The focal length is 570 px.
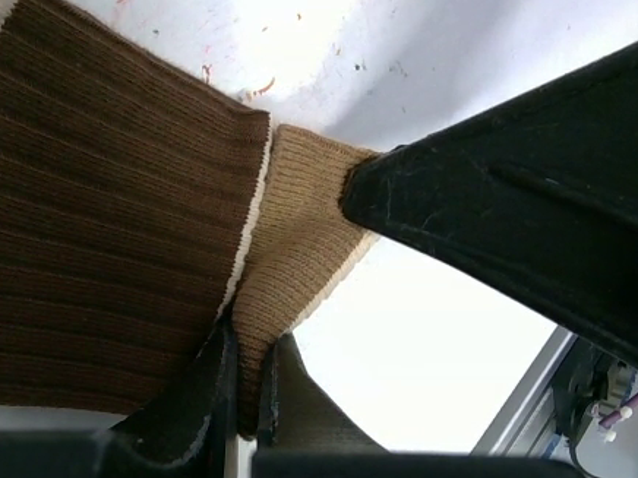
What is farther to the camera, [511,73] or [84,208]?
[511,73]

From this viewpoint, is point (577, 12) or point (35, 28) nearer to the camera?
point (35, 28)

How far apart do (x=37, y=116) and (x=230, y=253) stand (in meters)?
0.056

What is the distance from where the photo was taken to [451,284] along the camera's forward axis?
0.781ft

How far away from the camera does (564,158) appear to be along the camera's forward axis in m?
0.118

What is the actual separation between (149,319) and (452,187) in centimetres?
7.6

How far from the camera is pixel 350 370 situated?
7.82 inches

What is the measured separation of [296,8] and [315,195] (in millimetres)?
50

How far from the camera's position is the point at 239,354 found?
12.3 cm

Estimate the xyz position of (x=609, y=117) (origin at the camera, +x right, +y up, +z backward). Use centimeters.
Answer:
(5.5, 2.3, -11.4)

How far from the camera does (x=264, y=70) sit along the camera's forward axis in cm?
14.8

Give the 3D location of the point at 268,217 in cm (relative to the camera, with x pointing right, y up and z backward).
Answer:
(-1.3, 0.6, -14.9)

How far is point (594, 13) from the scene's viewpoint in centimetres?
28.9

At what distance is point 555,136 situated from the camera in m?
0.119

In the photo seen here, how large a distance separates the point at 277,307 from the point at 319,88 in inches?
2.55

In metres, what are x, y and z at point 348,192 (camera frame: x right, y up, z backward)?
(0.007, 0.011, -0.142)

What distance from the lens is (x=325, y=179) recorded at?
146 millimetres

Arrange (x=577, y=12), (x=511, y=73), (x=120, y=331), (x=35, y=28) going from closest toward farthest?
1. (x=35, y=28)
2. (x=120, y=331)
3. (x=511, y=73)
4. (x=577, y=12)

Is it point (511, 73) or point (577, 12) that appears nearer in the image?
point (511, 73)

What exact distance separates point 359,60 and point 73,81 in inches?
3.50

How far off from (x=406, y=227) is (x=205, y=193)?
0.048 meters

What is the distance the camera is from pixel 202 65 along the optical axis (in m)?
0.134

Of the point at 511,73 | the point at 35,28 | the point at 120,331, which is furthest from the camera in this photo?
the point at 511,73
